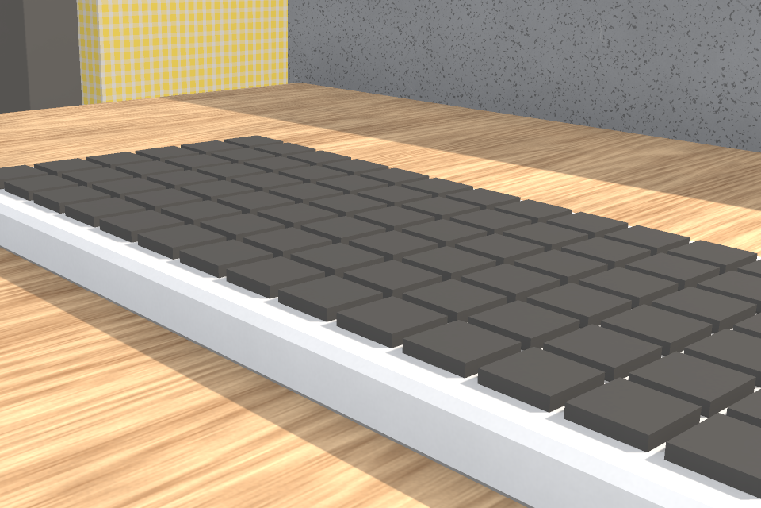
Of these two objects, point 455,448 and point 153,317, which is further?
point 153,317

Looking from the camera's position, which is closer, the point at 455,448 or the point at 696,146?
the point at 455,448

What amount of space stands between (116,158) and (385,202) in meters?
0.10

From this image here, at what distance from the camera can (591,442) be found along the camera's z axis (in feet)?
0.54

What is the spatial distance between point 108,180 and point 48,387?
12.1 centimetres

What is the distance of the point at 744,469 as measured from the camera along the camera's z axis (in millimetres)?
151

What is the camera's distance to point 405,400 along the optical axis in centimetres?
18.7

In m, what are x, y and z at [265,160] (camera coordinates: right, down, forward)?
(-0.039, -0.032, 0.356)

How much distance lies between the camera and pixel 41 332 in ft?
0.79

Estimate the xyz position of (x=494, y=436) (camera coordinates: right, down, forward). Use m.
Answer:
(0.019, 0.030, 0.172)

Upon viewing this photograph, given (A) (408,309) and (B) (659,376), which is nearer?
(B) (659,376)

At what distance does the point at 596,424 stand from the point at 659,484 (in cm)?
1.8

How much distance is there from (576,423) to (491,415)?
14 millimetres

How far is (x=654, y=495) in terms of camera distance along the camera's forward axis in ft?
0.50

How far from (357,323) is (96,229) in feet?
0.34

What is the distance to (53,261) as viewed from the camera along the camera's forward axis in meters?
0.28

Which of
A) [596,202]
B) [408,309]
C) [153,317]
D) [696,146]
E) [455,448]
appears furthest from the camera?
[696,146]

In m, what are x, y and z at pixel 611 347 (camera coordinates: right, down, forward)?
(0.044, 0.018, 0.197)

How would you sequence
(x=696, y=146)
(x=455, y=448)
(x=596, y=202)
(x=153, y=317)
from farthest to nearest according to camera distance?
1. (x=696, y=146)
2. (x=596, y=202)
3. (x=153, y=317)
4. (x=455, y=448)

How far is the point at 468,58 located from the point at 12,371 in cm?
41.9

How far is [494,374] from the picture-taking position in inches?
7.19

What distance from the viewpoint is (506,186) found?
405mm

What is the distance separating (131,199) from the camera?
300mm
